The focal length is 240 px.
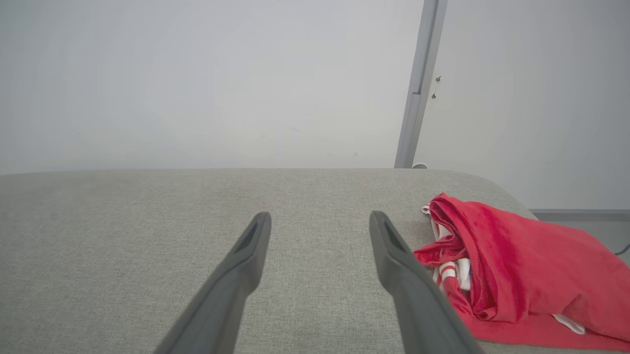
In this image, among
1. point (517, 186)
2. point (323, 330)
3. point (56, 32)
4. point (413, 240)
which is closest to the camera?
point (323, 330)

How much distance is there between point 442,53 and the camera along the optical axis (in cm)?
57.9

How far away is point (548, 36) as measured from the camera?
56.5 centimetres

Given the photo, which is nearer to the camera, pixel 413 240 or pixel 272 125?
pixel 413 240

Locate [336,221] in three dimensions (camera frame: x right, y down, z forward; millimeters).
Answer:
(27, 57, 303)

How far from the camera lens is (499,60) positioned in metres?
0.59

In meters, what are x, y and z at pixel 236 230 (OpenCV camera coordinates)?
(-0.093, 0.065, 0.288)

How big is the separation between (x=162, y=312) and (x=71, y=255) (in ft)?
0.50

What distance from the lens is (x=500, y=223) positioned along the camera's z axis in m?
0.22

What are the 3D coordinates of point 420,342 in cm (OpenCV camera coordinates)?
(2.7, 4.2, 6.0)

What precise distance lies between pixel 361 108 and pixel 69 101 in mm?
680

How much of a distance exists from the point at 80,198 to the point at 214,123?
29.6cm

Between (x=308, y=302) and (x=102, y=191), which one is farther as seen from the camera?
(x=102, y=191)

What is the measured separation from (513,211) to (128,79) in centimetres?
76.9

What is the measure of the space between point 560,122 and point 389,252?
0.92 meters

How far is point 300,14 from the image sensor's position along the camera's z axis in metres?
0.48

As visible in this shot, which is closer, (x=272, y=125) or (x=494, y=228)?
(x=494, y=228)

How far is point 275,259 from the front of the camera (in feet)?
0.83

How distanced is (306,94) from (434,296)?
544 mm

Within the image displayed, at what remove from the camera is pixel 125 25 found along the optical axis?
465 mm

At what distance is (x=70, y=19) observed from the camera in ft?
1.48

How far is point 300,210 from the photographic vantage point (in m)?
0.32

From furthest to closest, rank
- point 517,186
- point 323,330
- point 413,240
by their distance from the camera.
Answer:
point 517,186 > point 413,240 > point 323,330
